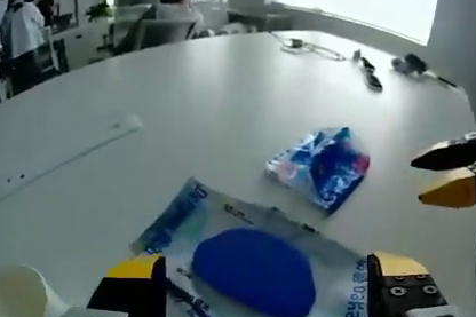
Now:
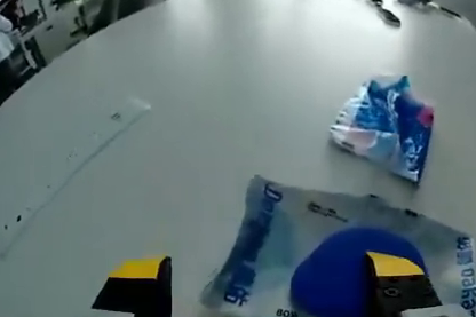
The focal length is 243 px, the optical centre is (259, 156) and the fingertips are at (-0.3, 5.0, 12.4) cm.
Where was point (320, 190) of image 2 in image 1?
[238, 198]
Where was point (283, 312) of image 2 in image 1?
[180, 270]
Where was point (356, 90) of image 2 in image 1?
[303, 137]
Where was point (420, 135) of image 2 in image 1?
[348, 177]
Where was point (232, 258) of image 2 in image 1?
[158, 224]
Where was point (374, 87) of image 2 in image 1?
[320, 137]
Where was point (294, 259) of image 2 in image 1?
[200, 237]
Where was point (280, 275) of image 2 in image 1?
[186, 245]
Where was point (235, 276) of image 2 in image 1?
[156, 237]
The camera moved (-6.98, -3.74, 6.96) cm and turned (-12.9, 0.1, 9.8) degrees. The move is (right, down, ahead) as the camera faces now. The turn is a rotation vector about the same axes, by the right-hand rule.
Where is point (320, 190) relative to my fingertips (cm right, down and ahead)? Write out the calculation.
Match in image 1: (238, 198)
Lens distortion: small
Corrected for the turn = (238, 198) rotated by (12.9, -0.1, -9.8) degrees = (241, 146)
Disparity in x = 241 − 320 = -79 px
Pixels from centre = 241 − 259 = -18 px
Depth = (focal length × move right − pixels from centre × move ahead) ÷ disparity = (243 × (-6.98) − (-18) × 6.96) ÷ (-79) = (-1696.14 − (-125.28)) ÷ (-79) = -1570.86 ÷ (-79) = 19.9 cm
Right of the camera ≈ 5.2 cm
Down from the camera ≈ 2.9 cm
Offset = (right, down, depth) − fingertips = (5.2, 2.9, 19.9) − (-0.3, 5.0, 12.4) = (5.5, -2.1, 7.5) cm
Between the fingers? no
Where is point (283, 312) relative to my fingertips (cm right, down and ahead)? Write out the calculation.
Match in image 1: (180, 270)
Lens distortion: large, but it mostly cancels out here
Corrected for the turn = (180, 270) rotated by (12.9, -0.1, -9.8) degrees = (200, 219)
Disparity in y = 219 − 312 = -93 px
Pixels from centre = 219 − 156 = 63 px
Depth = (focal length × move down − pixels from centre × move ahead) ÷ disparity = (243 × (-3.74) − 63 × 6.96) ÷ (-93) = (-908.82 − 438.48) ÷ (-93) = -1347.3 ÷ (-93) = 14.5 cm
Right of the camera ≈ 1.7 cm
Down from the camera ≈ 11.0 cm
Offset = (right, down, depth) − fingertips = (1.7, 11.0, 14.5) − (-0.3, 5.0, 12.4) = (2.0, 6.0, 2.1) cm
Between the fingers? no
